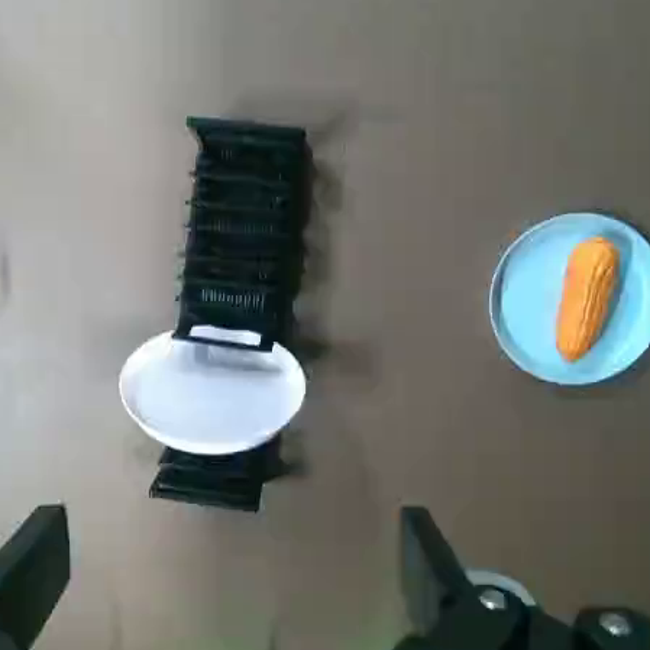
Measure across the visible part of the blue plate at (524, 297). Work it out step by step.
Real size ≈ 18.7 cm
Edges: (577, 213), (577, 384)
Apparent size = 384 - 213 = 171 px
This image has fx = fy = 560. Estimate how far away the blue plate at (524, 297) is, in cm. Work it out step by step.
Depth = focal length * real size / apparent size = 560 * 18.7 / 171 = 61.2 cm
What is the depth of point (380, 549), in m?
0.67
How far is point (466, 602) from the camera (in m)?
0.10
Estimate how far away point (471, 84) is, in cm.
59.9
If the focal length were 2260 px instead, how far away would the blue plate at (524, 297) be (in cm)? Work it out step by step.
Depth = focal length * real size / apparent size = 2260 * 18.7 / 171 = 247.1 cm
